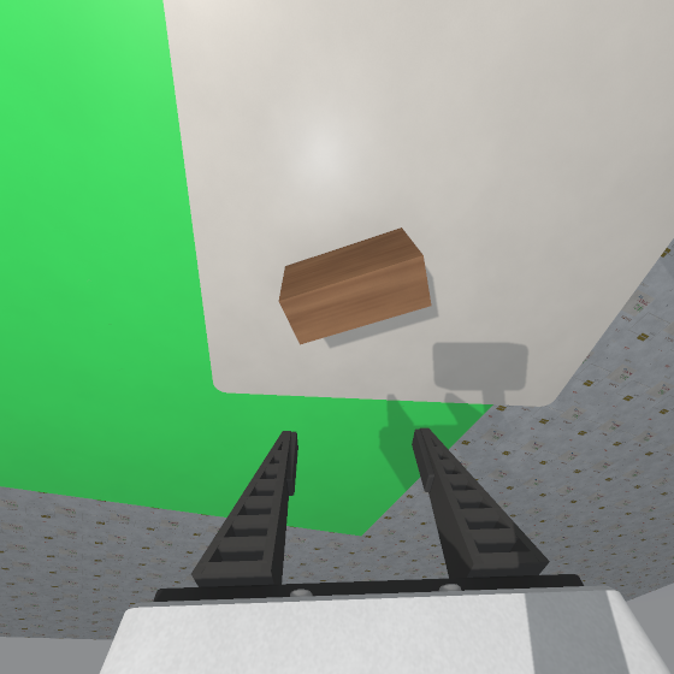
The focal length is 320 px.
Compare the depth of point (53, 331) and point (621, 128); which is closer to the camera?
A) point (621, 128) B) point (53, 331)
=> A
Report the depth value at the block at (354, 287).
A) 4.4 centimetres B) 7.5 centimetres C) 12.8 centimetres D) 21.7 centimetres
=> D
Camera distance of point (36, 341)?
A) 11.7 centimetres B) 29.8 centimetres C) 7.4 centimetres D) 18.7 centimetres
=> B
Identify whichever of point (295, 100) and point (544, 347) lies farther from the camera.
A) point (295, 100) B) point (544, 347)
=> B
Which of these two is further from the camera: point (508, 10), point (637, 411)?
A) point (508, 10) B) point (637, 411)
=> B
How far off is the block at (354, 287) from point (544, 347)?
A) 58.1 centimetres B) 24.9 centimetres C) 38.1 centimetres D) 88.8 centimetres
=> B
